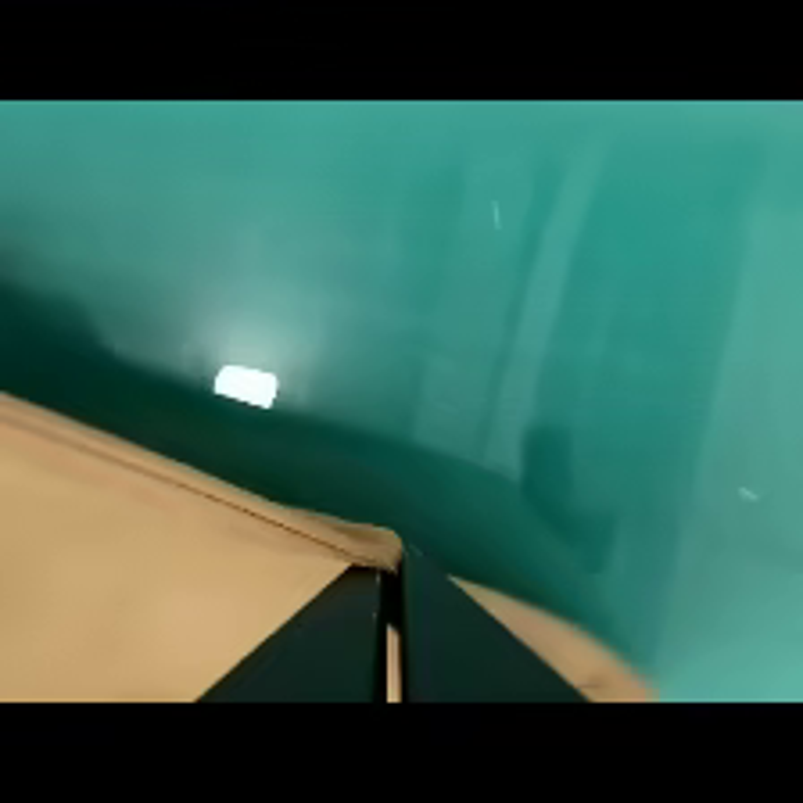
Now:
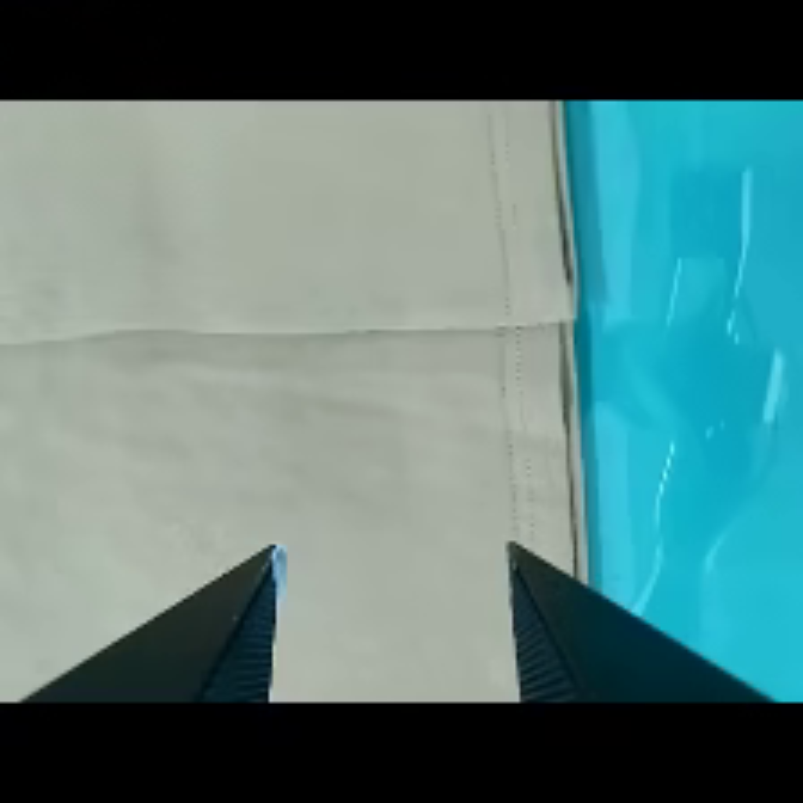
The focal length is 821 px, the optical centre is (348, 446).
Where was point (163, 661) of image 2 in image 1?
on the gripper
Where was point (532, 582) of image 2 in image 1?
on the gripper
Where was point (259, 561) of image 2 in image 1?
on the gripper
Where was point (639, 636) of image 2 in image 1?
on the gripper
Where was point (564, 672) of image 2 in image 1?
on the gripper
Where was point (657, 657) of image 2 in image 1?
on the gripper
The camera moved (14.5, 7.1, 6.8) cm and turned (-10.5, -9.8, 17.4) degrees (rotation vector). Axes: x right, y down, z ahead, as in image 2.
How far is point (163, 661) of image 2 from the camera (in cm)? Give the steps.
In image 1: it moves with the camera, so can't triangulate
Estimated depth ≈ 11.4 cm
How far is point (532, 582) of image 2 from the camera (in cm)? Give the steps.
In image 1: it moves with the camera, so can't triangulate
Estimated depth ≈ 15.1 cm
